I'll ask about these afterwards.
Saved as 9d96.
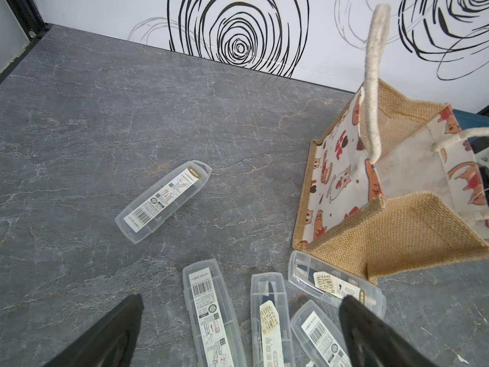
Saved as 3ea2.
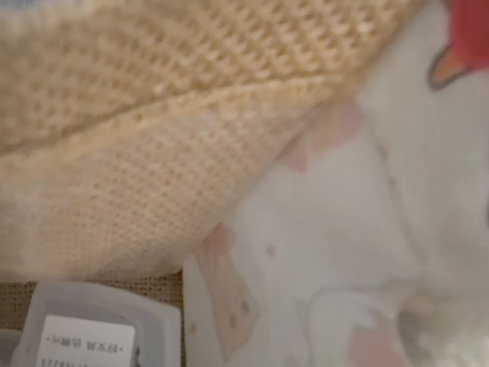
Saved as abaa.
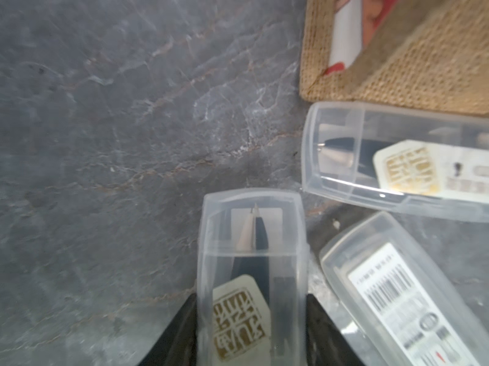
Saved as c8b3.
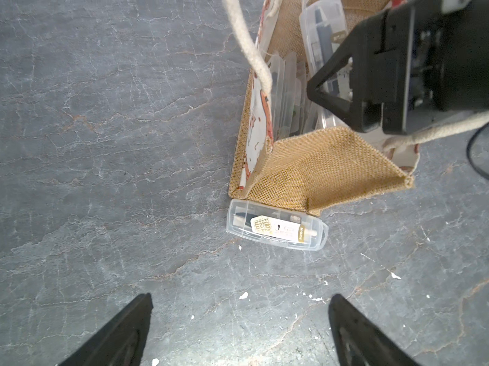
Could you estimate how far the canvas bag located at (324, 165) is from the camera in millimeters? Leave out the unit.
216
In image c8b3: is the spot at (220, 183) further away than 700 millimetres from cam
No.
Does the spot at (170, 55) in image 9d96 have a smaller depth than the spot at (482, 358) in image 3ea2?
No.
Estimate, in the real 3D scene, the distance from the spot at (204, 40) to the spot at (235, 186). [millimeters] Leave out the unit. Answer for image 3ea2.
56
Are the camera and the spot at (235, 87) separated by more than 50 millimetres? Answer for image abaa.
Yes.
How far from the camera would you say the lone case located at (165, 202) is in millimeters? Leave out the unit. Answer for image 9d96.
267
